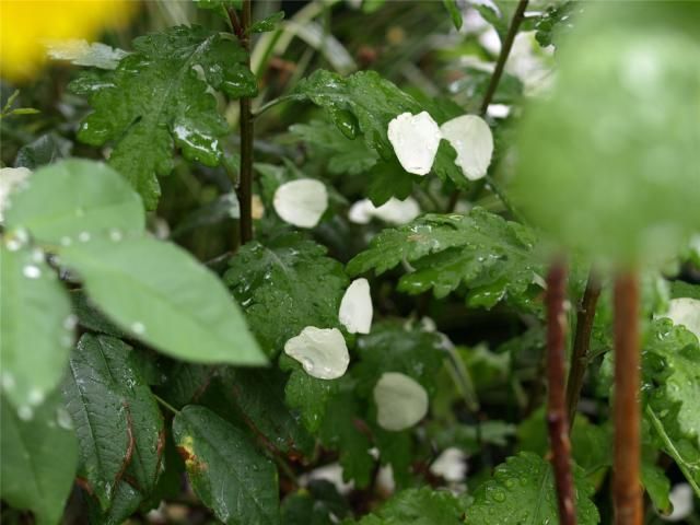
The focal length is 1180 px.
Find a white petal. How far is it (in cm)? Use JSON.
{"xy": [319, 352], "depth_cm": 37.8}
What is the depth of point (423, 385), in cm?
47.2
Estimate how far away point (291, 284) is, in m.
0.395
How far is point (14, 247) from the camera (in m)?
0.266
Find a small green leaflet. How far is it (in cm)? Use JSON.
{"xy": [164, 299], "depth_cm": 25.7}
